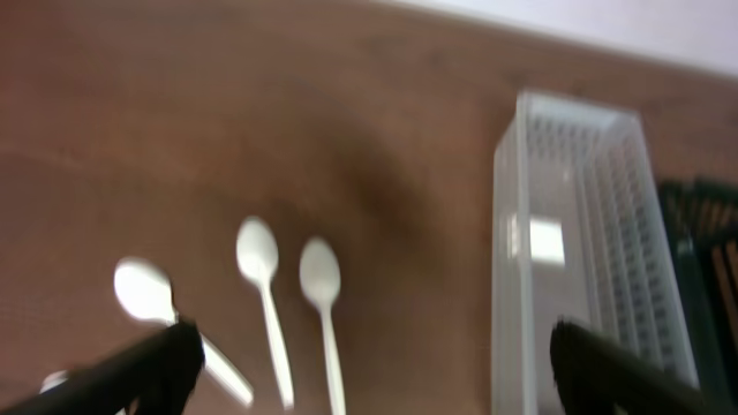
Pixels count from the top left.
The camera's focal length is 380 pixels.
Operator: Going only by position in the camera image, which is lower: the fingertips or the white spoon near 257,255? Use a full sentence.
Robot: In the camera image, the fingertips appear lower than the white spoon near 257,255.
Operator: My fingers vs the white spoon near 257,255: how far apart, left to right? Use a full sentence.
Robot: To line the gripper up with the white spoon near 257,255, it needs to move 4 inches left.
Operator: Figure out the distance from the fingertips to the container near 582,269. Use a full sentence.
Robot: Measured from the fingertips, the container near 582,269 is 15 inches away.
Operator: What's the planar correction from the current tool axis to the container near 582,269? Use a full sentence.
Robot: In the tool frame, pointing the fingers straight at the container near 582,269 calls for a shift of 9 inches right and 6 inches down.
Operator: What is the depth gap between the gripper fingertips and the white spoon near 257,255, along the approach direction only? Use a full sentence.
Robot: Depth-wise, along the approach, the white spoon near 257,255 lies in front of the fingers by 9 inches.
